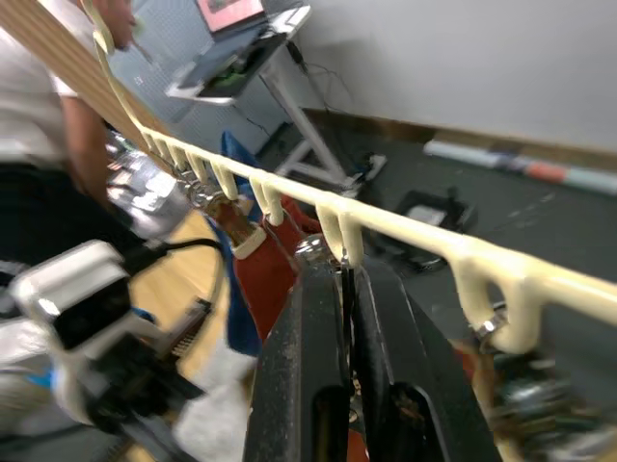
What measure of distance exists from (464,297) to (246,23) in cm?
138.7

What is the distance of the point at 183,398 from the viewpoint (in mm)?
220

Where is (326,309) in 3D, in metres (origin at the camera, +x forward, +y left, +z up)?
(0.071, -0.003, -0.015)

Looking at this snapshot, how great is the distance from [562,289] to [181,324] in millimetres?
213

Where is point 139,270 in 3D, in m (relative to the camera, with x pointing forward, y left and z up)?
(0.227, 0.102, -0.025)

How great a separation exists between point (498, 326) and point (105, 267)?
188mm

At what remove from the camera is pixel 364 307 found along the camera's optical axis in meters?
0.077

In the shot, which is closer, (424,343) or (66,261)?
(424,343)

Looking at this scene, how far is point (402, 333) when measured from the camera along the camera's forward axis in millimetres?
66

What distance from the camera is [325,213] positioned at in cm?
9.4

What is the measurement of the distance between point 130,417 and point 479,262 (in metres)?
0.204

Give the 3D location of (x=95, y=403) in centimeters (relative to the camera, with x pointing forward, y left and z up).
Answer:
(18.9, 10.7, -8.8)

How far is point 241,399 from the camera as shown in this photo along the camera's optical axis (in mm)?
404

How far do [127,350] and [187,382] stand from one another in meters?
0.043

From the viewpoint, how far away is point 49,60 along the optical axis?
40.7 cm

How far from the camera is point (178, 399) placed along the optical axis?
8.62 inches

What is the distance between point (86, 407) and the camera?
0.191m

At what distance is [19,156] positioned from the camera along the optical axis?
0.906 meters

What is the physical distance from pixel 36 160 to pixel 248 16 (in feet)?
2.537

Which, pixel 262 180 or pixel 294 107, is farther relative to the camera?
pixel 294 107

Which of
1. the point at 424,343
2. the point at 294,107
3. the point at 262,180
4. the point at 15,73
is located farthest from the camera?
the point at 294,107

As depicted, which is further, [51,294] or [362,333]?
[51,294]

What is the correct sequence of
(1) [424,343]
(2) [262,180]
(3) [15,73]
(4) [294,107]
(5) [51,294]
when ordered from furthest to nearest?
(4) [294,107] > (3) [15,73] > (5) [51,294] > (2) [262,180] > (1) [424,343]
